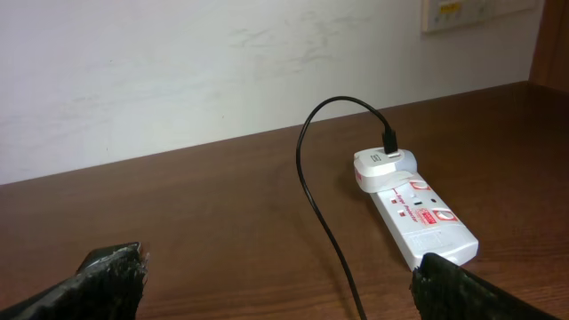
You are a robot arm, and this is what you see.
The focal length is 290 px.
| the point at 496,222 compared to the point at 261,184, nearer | the point at 496,222 |
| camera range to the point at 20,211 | 524 millimetres |
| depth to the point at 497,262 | 267 millimetres |
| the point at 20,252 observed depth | 414 millimetres |
